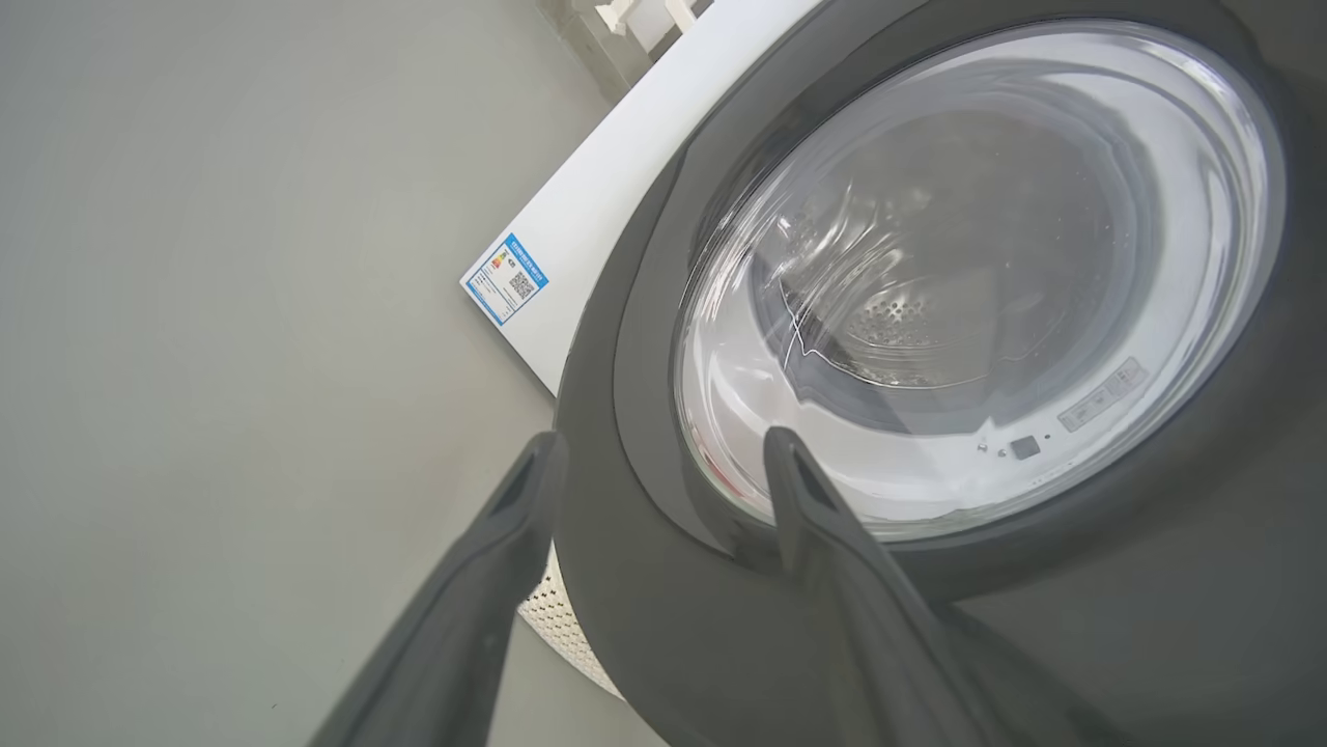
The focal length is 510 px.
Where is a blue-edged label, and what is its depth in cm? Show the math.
Position in the image: (504, 283)
Edges: (487, 259), (527, 301)
Size in pixels = sqrt((527 - 487)^2 + (301 - 259)^2) = 58 px
Actual size: about 7.6 cm
Depth = focal length * actual size / size in pixels = 510 * 7.6 / 58 = 66.8 cm
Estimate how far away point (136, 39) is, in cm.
44.5
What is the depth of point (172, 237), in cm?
41.8
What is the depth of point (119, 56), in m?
0.429
